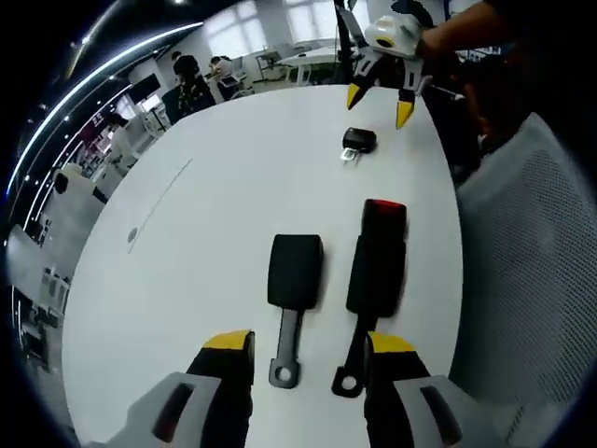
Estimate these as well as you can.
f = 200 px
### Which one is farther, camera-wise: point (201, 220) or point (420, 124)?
Point (420, 124)

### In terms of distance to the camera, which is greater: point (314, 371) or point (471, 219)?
Point (471, 219)

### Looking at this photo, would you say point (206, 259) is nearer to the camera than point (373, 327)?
No

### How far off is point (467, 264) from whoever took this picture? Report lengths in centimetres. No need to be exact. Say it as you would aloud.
Nineteen centimetres

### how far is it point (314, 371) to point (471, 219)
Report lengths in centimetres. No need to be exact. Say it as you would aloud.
Twenty-seven centimetres

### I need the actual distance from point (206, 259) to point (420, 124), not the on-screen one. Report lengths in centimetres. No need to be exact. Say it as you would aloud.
Fifty centimetres

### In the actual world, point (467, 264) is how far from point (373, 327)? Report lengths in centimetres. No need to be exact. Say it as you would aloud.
Fifteen centimetres

